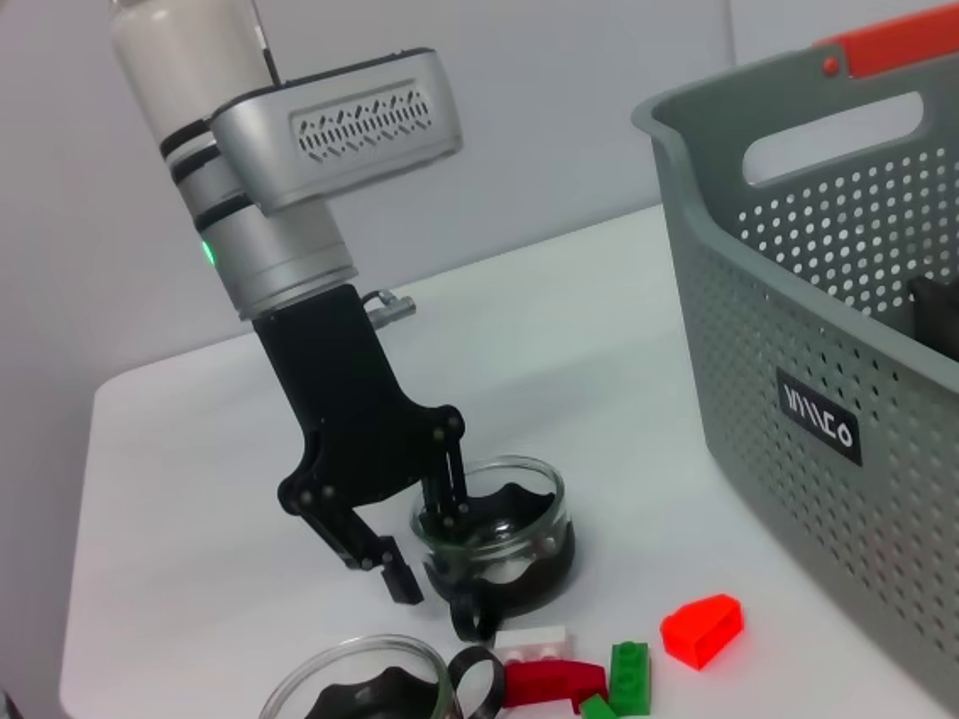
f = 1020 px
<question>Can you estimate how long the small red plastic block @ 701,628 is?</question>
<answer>1.4 in</answer>
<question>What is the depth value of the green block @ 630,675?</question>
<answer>17.2 in</answer>
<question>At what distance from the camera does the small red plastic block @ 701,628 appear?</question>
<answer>17.6 in</answer>
